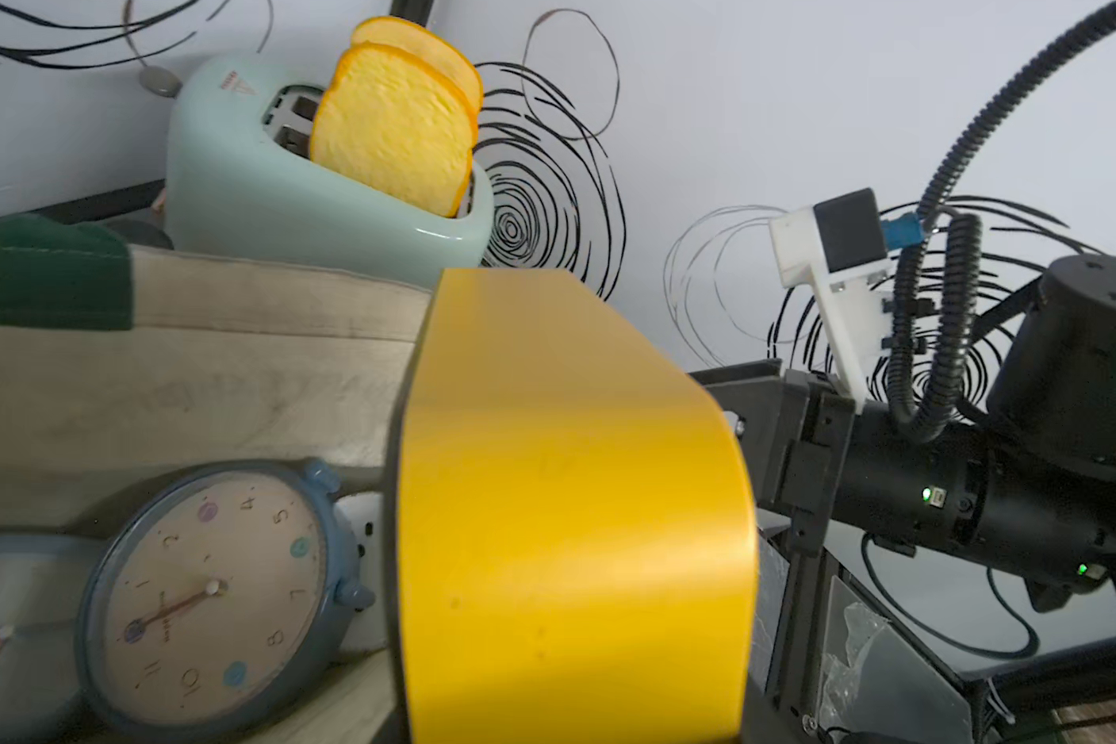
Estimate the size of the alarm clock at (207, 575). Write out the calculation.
True size ≈ 12.3 cm
Endpoints: (177, 482), (255, 724)
Apparent size = √((255 − 177)² + (724 − 482)²) = 254 px
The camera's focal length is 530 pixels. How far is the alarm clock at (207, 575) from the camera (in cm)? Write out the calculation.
Distance from the camera = focal length × true size / apparent size = 530 × 12.3 / 254 = 25.7 cm
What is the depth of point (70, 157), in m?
0.431
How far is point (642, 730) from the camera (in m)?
0.064
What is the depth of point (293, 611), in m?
0.269
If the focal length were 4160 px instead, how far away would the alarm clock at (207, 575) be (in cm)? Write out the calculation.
Distance from the camera = focal length × true size / apparent size = 4160 × 12.3 / 254 = 201.4 cm
